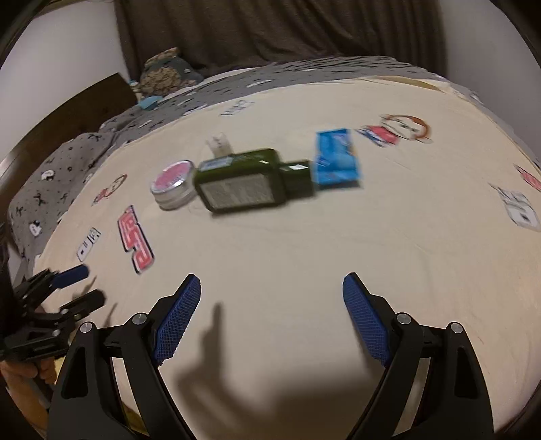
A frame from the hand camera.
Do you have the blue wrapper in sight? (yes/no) yes
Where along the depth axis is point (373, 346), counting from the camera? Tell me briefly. That's 6.8 cm.
